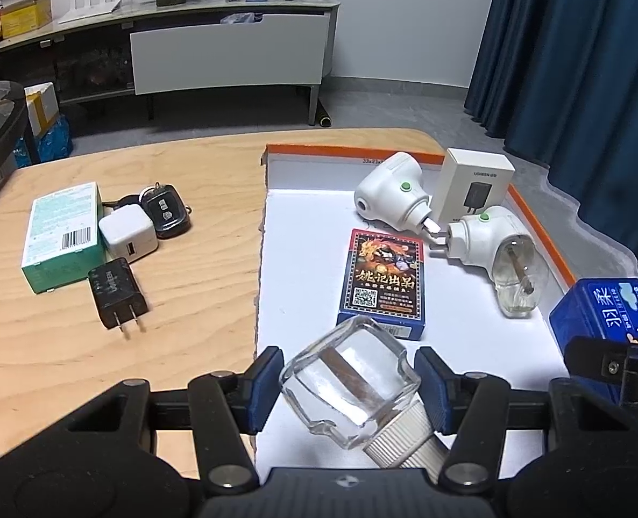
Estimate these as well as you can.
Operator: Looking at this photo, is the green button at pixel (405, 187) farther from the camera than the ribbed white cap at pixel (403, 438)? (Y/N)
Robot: Y
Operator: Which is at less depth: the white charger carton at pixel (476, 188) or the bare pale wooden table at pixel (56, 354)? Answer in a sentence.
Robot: The nearer to the camera, of the white charger carton at pixel (476, 188) and the bare pale wooden table at pixel (56, 354), is the bare pale wooden table.
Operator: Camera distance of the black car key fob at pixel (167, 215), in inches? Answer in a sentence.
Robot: From the lens, the black car key fob at pixel (167, 215) is about 13.0 in away.
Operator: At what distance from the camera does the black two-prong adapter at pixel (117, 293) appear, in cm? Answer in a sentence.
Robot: The distance between the lens and the black two-prong adapter at pixel (117, 293) is 25.3 cm.
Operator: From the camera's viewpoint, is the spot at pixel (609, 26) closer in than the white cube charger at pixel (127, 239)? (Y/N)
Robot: N
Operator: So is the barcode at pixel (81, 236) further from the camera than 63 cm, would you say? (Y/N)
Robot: N
